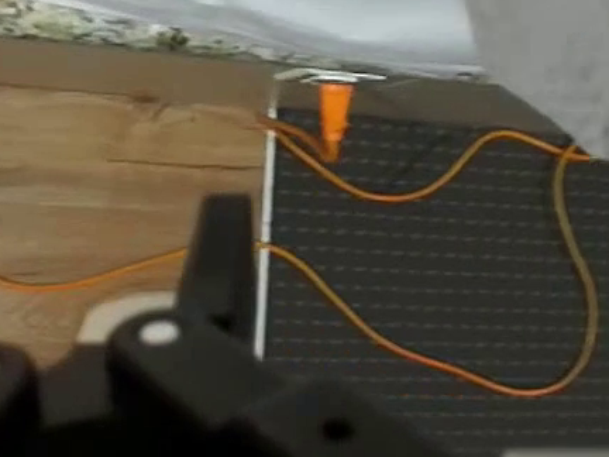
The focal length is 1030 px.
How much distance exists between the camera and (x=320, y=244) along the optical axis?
139.0 centimetres

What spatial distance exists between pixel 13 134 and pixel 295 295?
1.367 ft

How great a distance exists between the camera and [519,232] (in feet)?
4.842

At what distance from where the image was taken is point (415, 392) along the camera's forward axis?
4.737ft

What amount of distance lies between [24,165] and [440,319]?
594 millimetres

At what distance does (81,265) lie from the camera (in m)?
1.313

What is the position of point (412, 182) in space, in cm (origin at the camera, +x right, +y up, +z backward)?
(15.0, 6.4, -142.2)

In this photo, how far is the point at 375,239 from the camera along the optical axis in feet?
4.642

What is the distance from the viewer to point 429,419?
1.452 metres

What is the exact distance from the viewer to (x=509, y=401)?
1480 millimetres

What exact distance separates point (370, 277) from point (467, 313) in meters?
0.156

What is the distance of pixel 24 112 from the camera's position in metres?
1.280

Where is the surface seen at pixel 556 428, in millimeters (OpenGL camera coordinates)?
(362, -285, -1500)

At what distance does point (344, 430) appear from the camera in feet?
0.307

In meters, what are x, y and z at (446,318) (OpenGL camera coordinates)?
(0.199, -0.124, -1.452)

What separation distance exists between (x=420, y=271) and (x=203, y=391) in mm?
1342
